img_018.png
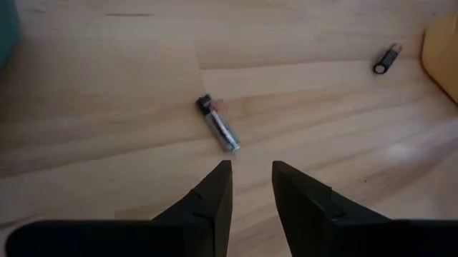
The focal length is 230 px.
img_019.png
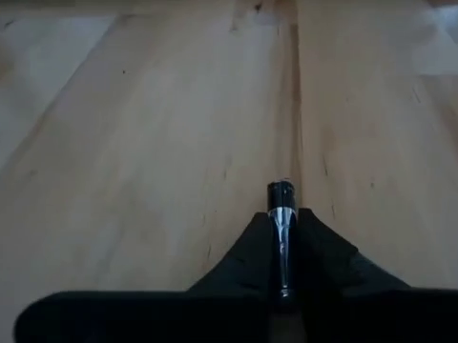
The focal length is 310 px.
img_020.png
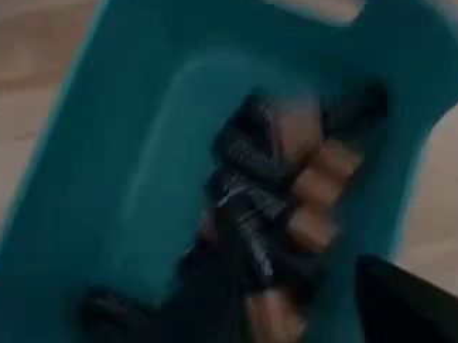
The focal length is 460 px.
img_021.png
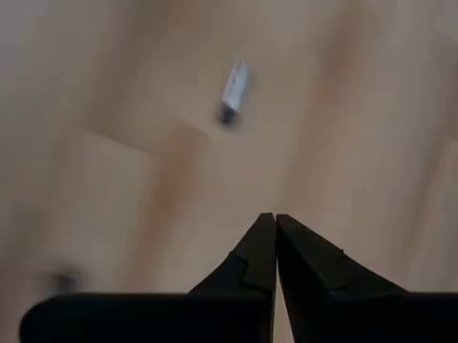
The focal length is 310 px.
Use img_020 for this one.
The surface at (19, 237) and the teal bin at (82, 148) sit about 0.034m from each other.
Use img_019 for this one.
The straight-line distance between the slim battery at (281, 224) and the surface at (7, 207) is 0.129m.
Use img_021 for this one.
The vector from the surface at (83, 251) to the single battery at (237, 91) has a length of 0.139m.
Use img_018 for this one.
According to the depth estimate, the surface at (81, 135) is 0.126m from the camera.
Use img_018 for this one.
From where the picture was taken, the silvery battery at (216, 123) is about 0.162m away.
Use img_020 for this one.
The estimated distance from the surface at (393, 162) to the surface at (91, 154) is 0.099m.
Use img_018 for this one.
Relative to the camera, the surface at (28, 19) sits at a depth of 0.123m.
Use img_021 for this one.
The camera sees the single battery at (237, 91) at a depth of 0.208m.
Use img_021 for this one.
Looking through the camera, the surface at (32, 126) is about 0.177m away.
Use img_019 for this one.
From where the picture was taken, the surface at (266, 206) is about 0.119m away.
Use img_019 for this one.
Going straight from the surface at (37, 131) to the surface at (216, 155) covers 0.115m.
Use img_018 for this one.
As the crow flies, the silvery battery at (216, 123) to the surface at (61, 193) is 0.096m.
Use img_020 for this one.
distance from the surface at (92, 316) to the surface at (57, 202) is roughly 0.045m
